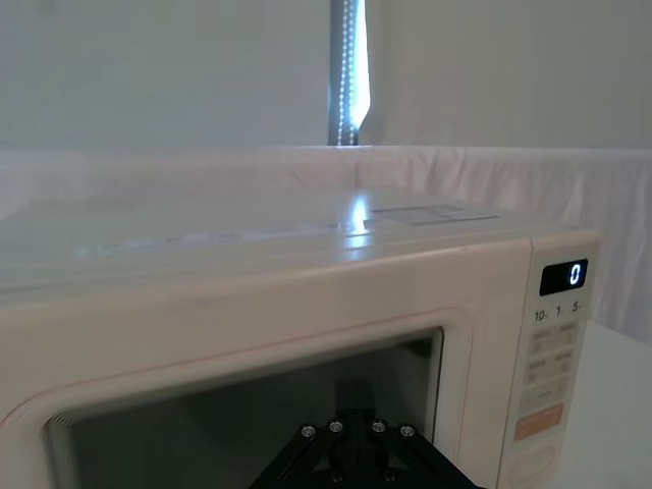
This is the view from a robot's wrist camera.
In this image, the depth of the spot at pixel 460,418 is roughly 11.6 inches.
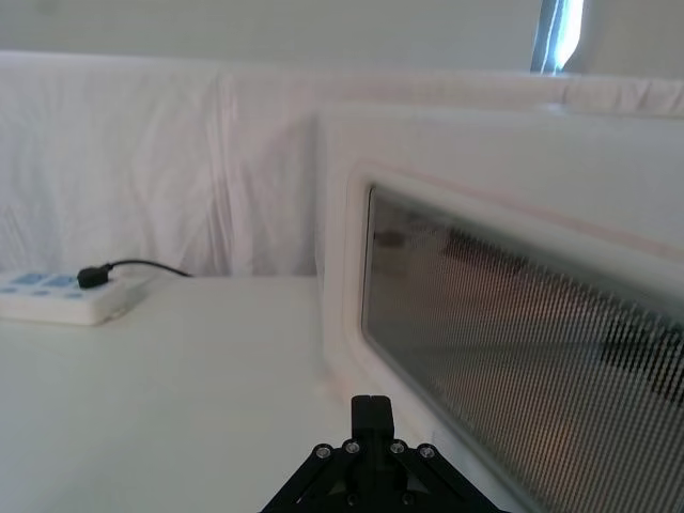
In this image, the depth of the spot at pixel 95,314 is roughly 19.1 inches.
